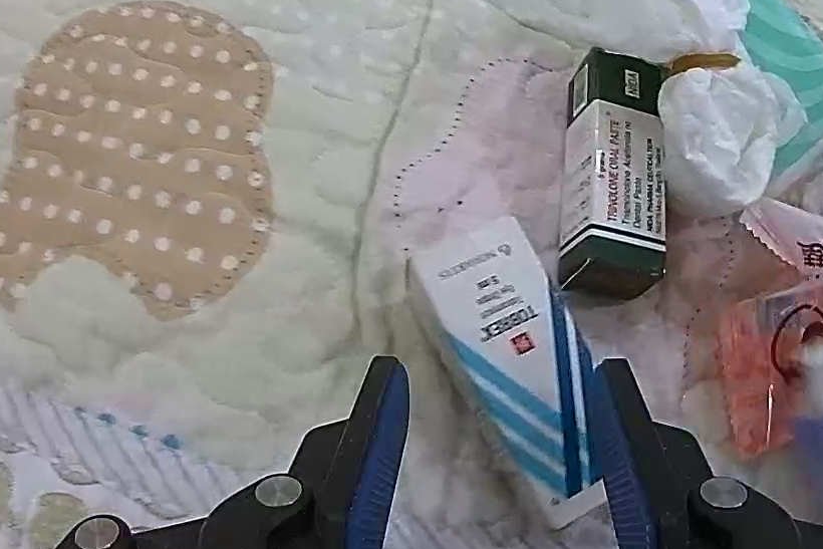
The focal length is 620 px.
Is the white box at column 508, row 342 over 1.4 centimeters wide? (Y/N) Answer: Y.
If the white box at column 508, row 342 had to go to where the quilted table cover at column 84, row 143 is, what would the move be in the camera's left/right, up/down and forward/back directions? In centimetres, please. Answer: left 13.0, up 5.2, forward 2.2
